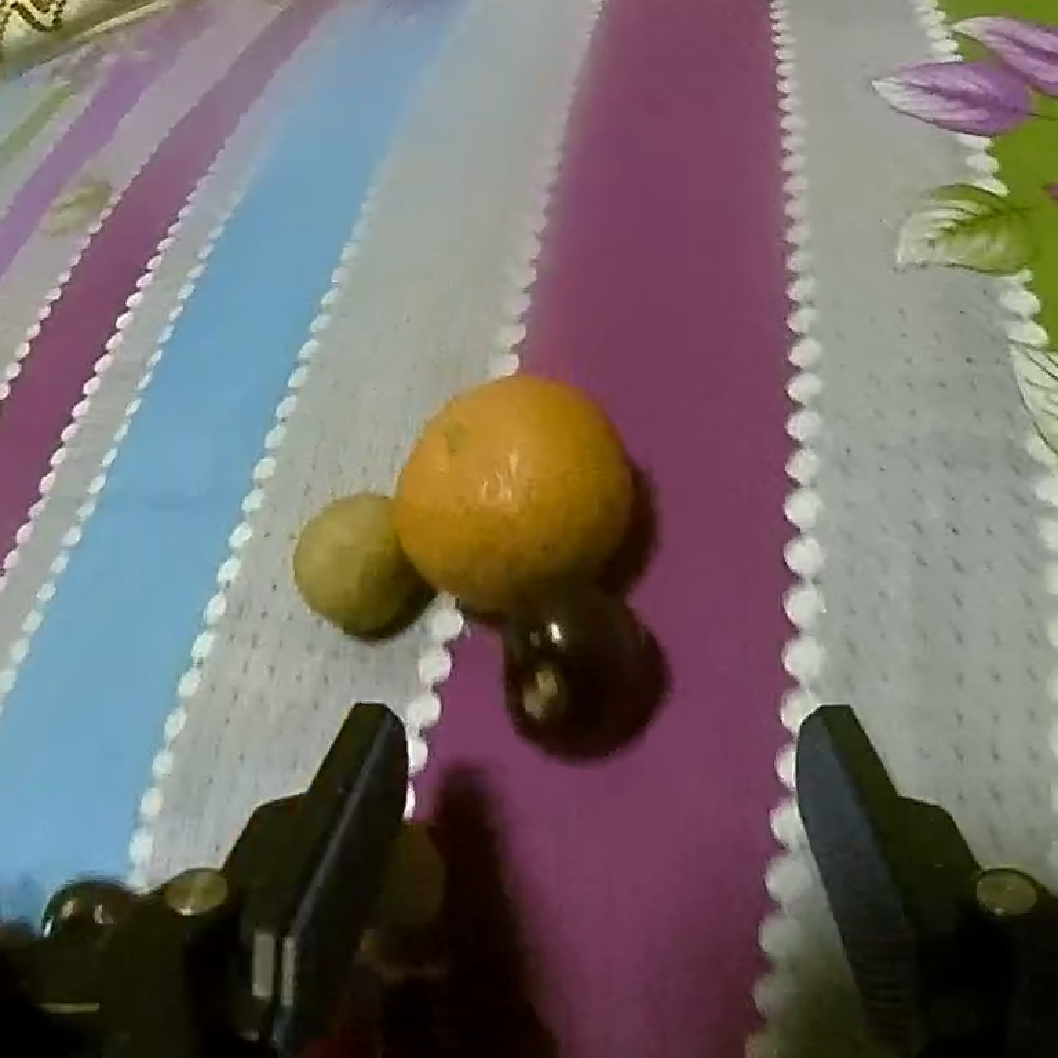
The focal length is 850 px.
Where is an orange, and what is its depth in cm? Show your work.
Location: (514, 492)
Edges: (397, 537), (621, 445)
Size in the image = sqrt((621 - 397)**2 + (537 - 445)**2) = 242 px
Physical size ~ 4.2 cm
Depth = focal length * physical size / size in the image = 850 * 4.2 / 242 = 14.8 cm
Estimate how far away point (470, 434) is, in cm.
14.0
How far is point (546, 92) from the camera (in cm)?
24.1
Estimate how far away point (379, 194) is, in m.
0.235
